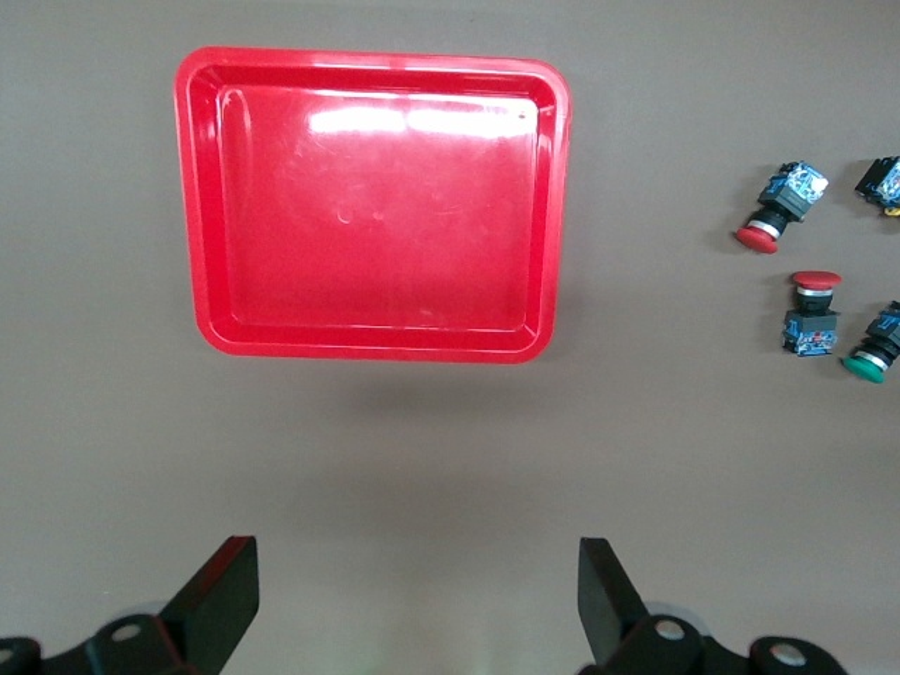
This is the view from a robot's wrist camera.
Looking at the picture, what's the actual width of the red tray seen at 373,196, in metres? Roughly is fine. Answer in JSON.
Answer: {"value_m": 0.33}
